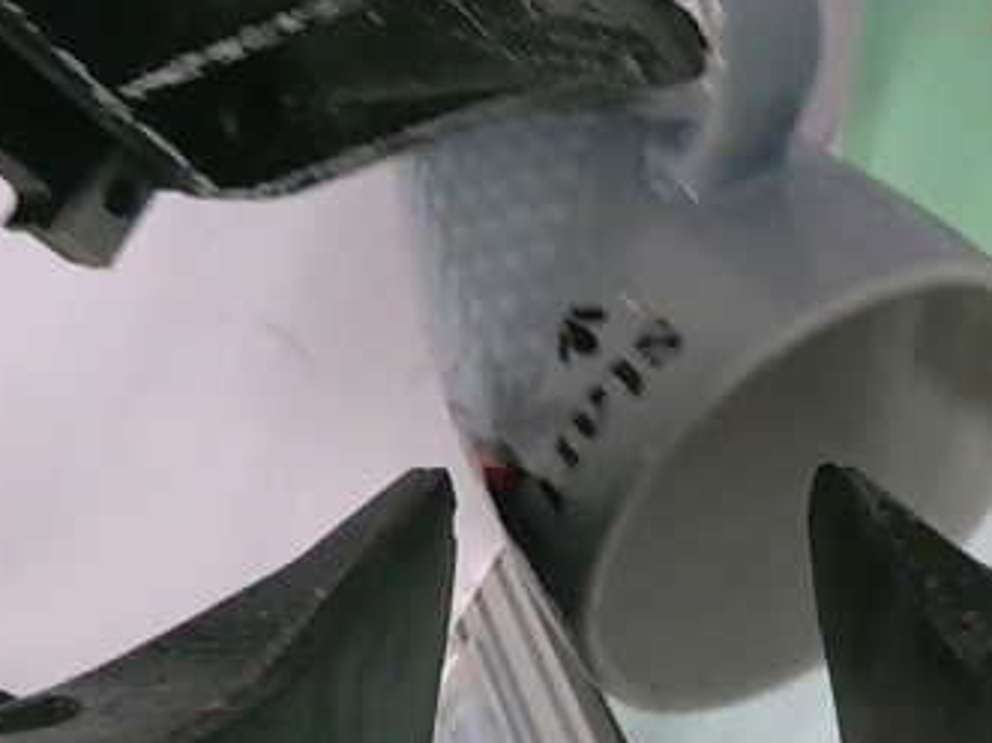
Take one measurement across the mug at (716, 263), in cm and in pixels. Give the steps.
Physical size ≈ 5.5 cm
Edge pixels: (463, 428), (858, 172)
Apparent size = √((858 - 463)² + (428 - 172)²) = 471 px
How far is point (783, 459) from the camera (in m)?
0.166
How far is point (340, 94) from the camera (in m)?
0.167
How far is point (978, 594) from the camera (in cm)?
9.8
